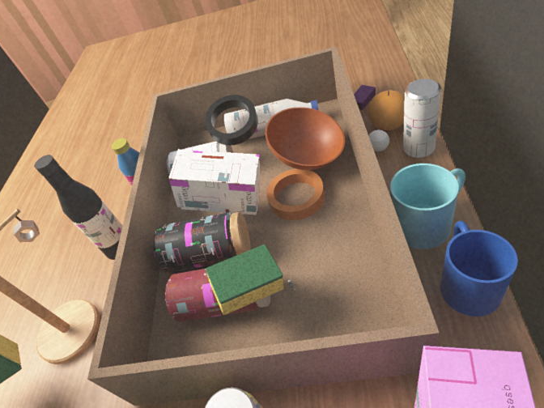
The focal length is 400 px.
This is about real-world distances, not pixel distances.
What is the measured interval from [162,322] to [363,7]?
99.7 centimetres

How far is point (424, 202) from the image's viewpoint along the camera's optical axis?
65.6 cm

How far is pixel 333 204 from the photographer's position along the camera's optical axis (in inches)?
27.65

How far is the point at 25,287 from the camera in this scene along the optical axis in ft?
2.432

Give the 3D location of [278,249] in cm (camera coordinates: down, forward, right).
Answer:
(7.6, 66.6, 1.1)

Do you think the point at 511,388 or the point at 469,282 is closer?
the point at 511,388

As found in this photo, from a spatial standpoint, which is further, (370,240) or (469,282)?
(370,240)

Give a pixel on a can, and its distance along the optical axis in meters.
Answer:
[421,117], 0.659 meters

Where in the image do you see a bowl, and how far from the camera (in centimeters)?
(304, 138), 79.1 centimeters

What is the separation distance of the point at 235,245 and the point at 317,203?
167mm

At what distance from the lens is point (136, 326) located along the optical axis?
57.6 centimetres

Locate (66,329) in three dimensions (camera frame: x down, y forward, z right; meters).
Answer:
(0.206, 0.637, -0.337)

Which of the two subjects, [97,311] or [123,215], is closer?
[97,311]

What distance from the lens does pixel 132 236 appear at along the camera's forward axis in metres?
0.617

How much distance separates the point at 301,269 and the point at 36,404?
45.1 cm

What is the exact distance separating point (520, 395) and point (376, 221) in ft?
1.217

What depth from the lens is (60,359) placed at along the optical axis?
0.610 metres

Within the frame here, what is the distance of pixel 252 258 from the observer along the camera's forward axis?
1.764ft

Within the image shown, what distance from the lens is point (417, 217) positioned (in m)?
0.560
